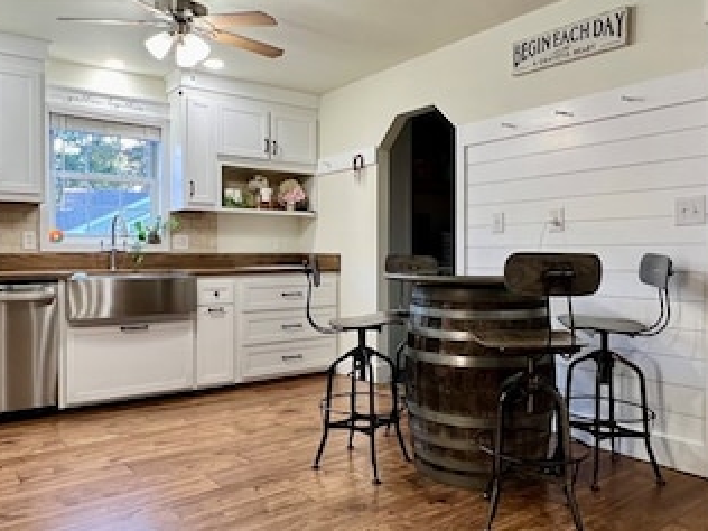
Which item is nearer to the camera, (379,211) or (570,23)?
(570,23)

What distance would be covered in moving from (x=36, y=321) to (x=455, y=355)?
8.75 ft

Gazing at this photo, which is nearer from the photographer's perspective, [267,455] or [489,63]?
[267,455]

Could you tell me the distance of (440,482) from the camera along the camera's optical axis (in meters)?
2.59

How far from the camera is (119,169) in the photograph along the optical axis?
180 inches

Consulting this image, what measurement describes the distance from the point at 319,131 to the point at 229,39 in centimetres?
217

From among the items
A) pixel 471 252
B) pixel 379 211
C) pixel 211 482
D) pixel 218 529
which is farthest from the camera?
pixel 379 211

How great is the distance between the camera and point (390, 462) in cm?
287

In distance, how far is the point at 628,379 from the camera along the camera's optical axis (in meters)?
3.01

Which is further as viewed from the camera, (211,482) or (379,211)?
(379,211)

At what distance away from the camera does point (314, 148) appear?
17.0 feet

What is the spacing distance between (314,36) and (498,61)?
120 centimetres

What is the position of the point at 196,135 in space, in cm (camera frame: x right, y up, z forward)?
(-126, 103, 449)

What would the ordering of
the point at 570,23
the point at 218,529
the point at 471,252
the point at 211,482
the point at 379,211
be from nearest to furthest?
the point at 218,529, the point at 211,482, the point at 570,23, the point at 471,252, the point at 379,211

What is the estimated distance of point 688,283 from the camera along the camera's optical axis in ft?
8.93

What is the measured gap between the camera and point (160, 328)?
4006 millimetres

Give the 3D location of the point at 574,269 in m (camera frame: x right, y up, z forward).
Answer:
(0.82, -0.02, 2.15)

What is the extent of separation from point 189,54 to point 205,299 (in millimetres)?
1807

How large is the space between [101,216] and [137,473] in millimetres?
2461

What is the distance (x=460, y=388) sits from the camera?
246 centimetres

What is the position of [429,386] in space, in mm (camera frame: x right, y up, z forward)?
(333, -543, 2567)

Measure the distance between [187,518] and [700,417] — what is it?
236cm

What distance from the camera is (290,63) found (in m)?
4.31
